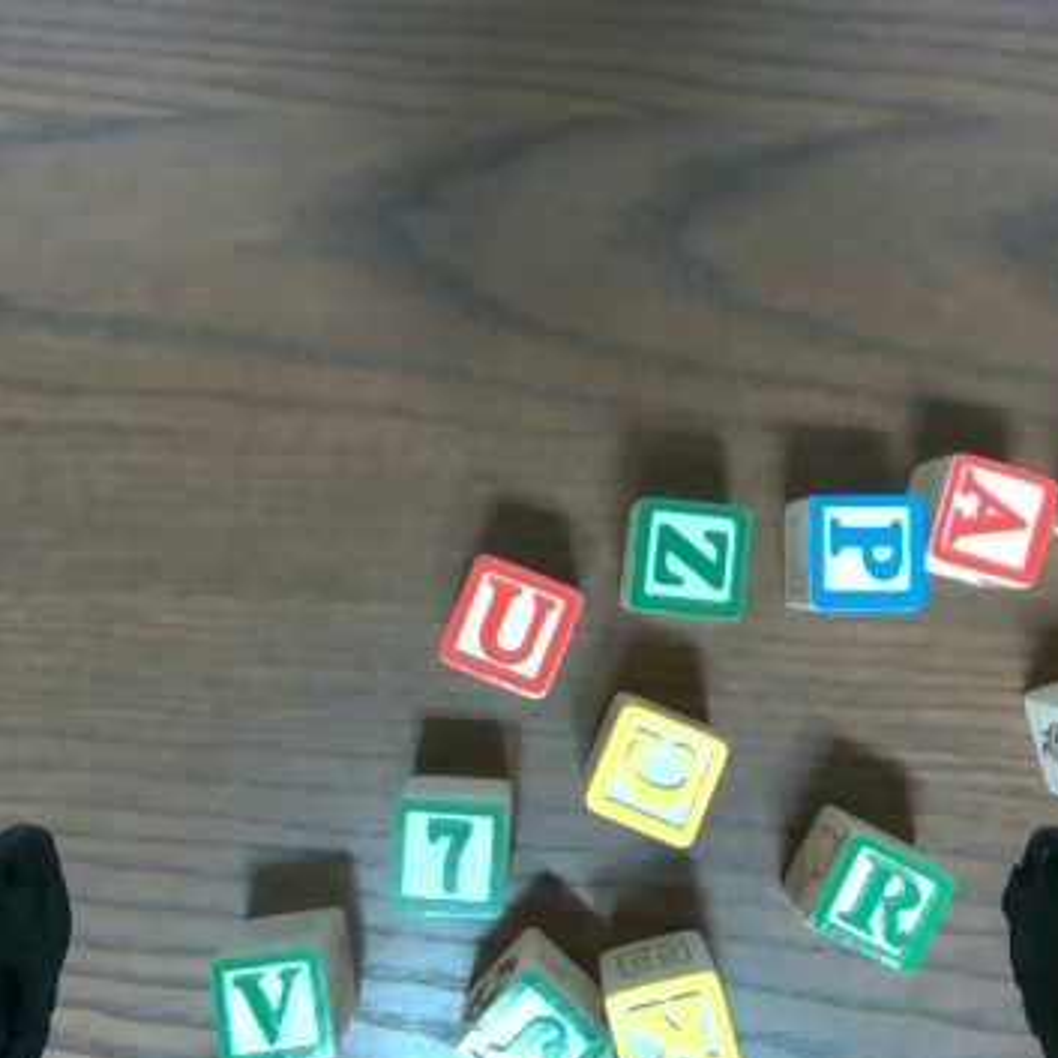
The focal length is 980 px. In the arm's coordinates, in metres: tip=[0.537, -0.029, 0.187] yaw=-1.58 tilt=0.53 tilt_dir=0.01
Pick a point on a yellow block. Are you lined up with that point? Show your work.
Yellow block: at (657, 768)
Where the gripper would land: (528, 704)
Gap right in the picture ≈ 0.034 m
Gap up in the picture ≈ -0.014 m
Picture right, in the arm's axes = (cos(yaw), sin(yaw)) = (cos(-1.58), sin(-1.58)) = (-0.009, -1.000)
Picture up, in the arm's axes = (-sin(yaw), cos(yaw)) = (1.000, -0.009)
Move = gap right × picture right + gap up × picture up = 0.034 × (-0.009, -1.000) + (-0.014) × (1.000, -0.009) = (-0.014, -0.034) m
New position = tip + move = (0.537, -0.029) + (-0.014, -0.034) = (0.523, -0.063) m
Distance to move = √((-0.014)² + (-0.034)²) = 0.037 m
Lined up (within 0.02 m)? 0.037 ≥ 0.02, so no
